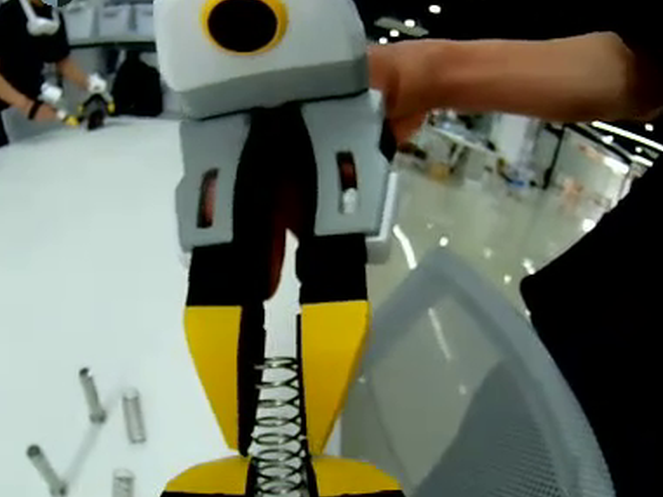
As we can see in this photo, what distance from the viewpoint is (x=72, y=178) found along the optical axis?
0.717m

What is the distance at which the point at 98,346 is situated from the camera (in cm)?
31.2

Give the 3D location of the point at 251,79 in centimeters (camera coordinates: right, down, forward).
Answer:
(-2.6, -6.1, 11.9)

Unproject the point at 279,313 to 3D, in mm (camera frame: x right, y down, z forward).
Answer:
(-63, 79, 442)

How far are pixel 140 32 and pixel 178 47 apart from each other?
103.42 inches

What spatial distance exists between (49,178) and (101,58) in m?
2.837

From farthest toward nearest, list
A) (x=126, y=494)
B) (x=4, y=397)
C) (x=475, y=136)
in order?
(x=475, y=136)
(x=4, y=397)
(x=126, y=494)

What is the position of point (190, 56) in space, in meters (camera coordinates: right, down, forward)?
(-0.045, -0.067, 0.107)

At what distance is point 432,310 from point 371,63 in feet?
0.804

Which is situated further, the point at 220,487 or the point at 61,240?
the point at 61,240

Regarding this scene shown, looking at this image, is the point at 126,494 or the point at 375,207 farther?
the point at 126,494

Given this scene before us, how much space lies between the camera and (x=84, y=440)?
0.217 metres

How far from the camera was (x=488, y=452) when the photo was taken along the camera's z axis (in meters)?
0.223

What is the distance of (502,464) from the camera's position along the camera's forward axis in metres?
0.206

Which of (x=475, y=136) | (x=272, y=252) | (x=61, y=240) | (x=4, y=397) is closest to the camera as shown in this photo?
(x=272, y=252)

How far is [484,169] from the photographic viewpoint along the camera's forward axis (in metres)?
5.458

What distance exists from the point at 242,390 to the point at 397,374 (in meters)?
0.270

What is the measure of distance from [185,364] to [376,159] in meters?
0.296

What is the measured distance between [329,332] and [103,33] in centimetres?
285.6

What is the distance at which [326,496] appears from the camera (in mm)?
77

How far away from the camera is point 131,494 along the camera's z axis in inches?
7.62

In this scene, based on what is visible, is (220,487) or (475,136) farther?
(475,136)

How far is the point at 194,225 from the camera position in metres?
0.123
